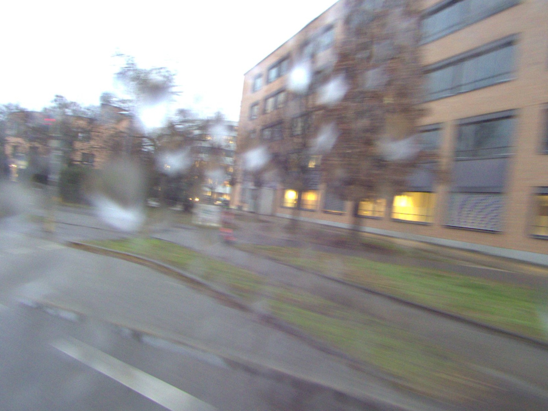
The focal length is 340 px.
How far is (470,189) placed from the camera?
17.7 m

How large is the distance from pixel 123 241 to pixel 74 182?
487 inches

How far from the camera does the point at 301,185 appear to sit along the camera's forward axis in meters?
18.0

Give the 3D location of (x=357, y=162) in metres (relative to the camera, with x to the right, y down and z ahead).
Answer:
(3.03, -1.48, 12.51)

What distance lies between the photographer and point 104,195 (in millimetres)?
19841

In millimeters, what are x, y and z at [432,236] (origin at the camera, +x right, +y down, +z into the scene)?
(8866, 1705, 19397)

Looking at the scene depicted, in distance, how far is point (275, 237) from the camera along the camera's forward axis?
47.9 feet

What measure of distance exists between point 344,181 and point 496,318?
9.19m

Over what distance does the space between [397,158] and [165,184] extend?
1628cm

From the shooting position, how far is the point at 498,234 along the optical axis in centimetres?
1636

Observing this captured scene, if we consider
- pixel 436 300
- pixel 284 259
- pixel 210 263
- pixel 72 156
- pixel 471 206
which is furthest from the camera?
pixel 72 156

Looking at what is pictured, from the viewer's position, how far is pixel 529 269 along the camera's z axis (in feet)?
42.7

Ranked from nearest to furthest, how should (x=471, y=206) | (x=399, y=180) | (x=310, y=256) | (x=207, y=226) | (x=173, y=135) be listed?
(x=310, y=256) < (x=399, y=180) < (x=207, y=226) < (x=471, y=206) < (x=173, y=135)

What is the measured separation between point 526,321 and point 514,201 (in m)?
12.6

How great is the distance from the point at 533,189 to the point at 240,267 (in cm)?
1445

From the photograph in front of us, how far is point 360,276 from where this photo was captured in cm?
807

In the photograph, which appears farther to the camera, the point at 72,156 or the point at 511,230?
the point at 72,156

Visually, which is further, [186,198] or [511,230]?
[186,198]

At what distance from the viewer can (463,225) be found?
17929 mm

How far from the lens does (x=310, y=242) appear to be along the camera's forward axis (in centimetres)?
1415

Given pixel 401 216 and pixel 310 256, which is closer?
pixel 310 256

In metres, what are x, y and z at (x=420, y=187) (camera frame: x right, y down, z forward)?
(8.65, -1.02, 20.51)

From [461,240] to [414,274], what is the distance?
1065 cm
